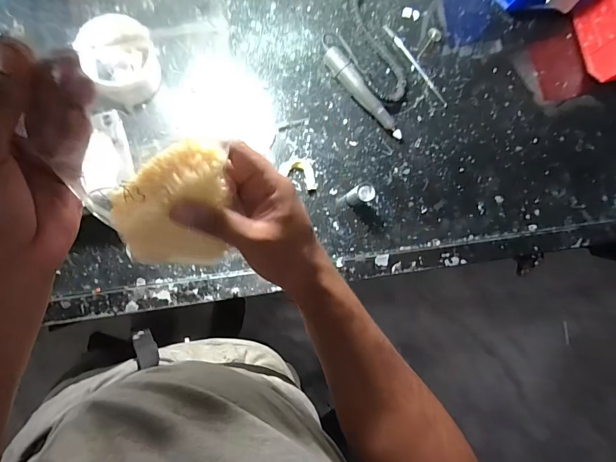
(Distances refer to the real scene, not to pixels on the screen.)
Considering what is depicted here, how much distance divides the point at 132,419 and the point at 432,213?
47.7 centimetres

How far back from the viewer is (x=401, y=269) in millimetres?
556

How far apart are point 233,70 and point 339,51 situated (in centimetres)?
15.9

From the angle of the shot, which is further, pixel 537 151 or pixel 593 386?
pixel 593 386

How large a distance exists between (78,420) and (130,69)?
43.0 centimetres

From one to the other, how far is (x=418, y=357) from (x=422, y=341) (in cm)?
6.4

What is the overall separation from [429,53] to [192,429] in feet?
2.021

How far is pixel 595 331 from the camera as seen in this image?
1510 millimetres

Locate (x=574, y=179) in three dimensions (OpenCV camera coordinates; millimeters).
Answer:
(426, -84, 628)

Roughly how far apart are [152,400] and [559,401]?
64.63 inches

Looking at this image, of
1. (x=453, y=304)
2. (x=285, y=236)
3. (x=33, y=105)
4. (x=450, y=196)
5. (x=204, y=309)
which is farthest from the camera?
(x=453, y=304)

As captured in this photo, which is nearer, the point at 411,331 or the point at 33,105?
the point at 33,105

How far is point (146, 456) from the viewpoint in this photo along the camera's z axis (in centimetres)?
22.0

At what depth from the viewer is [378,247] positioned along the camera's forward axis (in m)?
0.553

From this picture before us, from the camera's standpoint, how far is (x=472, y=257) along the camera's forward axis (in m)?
0.579

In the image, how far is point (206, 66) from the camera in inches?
20.76

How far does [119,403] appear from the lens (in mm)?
273

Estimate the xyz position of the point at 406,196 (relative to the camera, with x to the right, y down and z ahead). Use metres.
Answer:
(0.147, -0.053, 0.571)

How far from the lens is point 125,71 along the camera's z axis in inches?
18.84

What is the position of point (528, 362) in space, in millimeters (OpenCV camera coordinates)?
(789, 474, 1393)

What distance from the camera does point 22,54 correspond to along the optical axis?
0.597 ft

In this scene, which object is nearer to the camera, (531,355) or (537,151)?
(537,151)

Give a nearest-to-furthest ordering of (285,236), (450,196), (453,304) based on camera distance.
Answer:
1. (285,236)
2. (450,196)
3. (453,304)
